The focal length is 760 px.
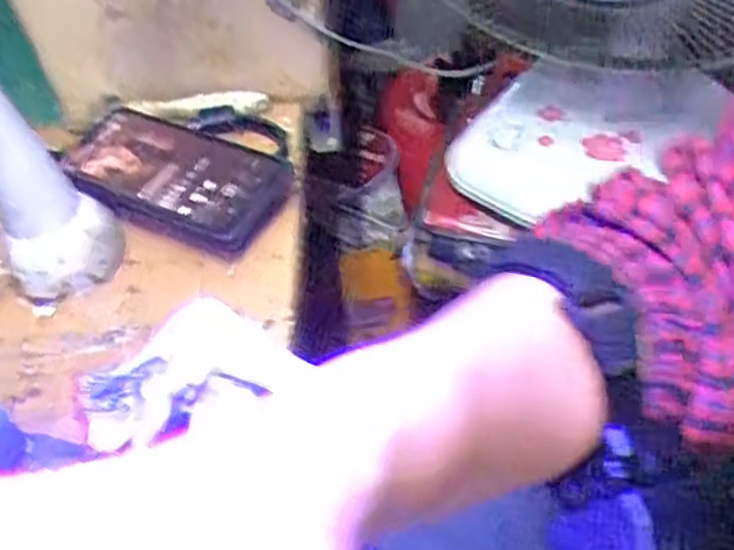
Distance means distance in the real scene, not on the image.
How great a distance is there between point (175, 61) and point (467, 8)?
237mm

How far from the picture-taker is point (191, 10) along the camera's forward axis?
1.678ft

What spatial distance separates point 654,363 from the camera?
0.787 feet

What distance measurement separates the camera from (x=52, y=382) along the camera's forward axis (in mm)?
408

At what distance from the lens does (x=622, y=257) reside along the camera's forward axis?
9.86 inches

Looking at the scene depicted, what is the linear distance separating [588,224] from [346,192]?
73.0 cm

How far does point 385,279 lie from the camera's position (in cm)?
95.4

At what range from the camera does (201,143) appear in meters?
0.499

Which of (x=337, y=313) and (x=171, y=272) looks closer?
(x=171, y=272)

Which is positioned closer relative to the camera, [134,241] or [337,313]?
[134,241]

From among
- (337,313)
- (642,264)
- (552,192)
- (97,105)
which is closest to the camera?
(642,264)

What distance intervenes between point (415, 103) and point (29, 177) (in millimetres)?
764

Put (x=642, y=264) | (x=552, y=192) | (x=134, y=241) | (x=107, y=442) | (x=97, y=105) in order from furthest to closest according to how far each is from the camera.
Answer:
(x=552, y=192)
(x=97, y=105)
(x=134, y=241)
(x=107, y=442)
(x=642, y=264)

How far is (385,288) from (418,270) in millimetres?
232

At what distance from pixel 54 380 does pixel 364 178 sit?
25.60 inches

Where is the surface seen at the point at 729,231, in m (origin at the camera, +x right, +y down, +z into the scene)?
(0.117, -0.014, 0.245)

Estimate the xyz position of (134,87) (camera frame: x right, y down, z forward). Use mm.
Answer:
(-168, -135, 549)

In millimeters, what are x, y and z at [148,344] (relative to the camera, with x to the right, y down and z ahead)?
(-121, 38, 421)

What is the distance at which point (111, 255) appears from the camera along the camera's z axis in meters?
0.457

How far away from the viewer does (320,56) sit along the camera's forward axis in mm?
535

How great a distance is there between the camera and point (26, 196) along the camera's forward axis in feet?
1.357

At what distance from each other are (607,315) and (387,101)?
35.43 inches

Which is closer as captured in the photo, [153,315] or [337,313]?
[153,315]
